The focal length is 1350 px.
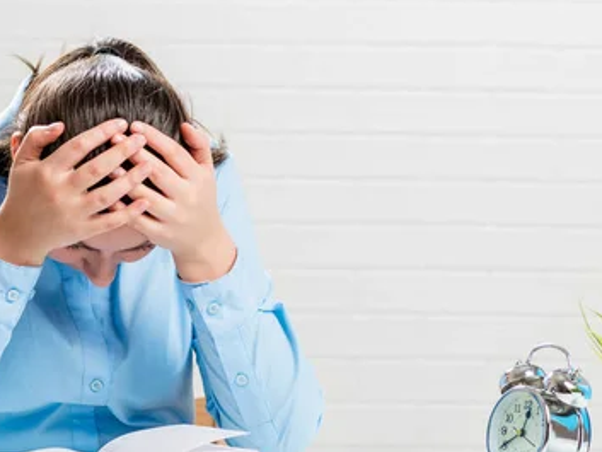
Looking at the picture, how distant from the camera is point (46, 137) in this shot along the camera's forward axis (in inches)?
60.8

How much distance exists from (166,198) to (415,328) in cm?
182

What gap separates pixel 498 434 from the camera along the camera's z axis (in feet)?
5.12

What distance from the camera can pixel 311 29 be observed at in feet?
10.7

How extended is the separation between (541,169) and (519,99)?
18 centimetres

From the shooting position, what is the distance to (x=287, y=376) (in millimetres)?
1788

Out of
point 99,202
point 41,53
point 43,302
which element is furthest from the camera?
point 41,53

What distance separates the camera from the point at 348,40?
3.28 metres

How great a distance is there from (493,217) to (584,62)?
1.44 ft

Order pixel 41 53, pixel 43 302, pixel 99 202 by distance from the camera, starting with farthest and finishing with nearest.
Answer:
pixel 41 53
pixel 43 302
pixel 99 202

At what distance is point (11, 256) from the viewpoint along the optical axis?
5.11ft

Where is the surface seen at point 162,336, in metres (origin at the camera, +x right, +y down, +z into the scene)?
(-0.19, 0.15, 1.83)

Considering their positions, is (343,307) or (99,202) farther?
(343,307)

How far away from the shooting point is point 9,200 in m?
1.55

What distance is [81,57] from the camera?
175 centimetres

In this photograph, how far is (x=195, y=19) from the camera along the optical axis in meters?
3.27

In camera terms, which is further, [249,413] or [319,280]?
[319,280]

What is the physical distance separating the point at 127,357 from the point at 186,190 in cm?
34

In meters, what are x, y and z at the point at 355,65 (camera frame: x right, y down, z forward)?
(0.13, -0.39, 3.28)

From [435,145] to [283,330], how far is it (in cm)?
156

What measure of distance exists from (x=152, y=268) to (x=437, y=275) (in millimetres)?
1554

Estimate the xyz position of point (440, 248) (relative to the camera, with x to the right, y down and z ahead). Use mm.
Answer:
(343, 54, 3295)
